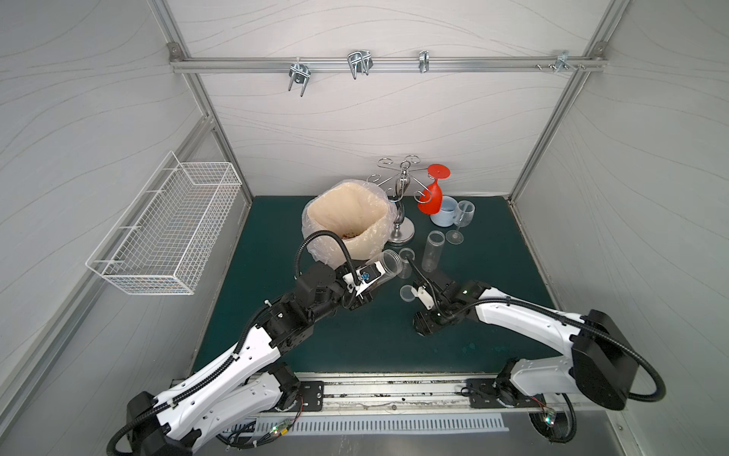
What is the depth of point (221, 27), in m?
0.77
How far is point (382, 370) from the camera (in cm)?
79.7
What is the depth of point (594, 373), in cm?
41.9
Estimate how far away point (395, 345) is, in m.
0.84
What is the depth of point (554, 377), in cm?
52.9
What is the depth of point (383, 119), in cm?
98.9
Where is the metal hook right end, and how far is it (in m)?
(562, 60), 0.780 m
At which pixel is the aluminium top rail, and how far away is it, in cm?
(177, 64), 78.7 cm
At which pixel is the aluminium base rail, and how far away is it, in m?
(431, 394), 0.766 m
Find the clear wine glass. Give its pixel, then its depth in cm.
(464, 215), 99.6 cm
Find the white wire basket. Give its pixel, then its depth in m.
(165, 241), 0.699 m
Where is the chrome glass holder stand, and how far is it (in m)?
(403, 231), 1.125 m
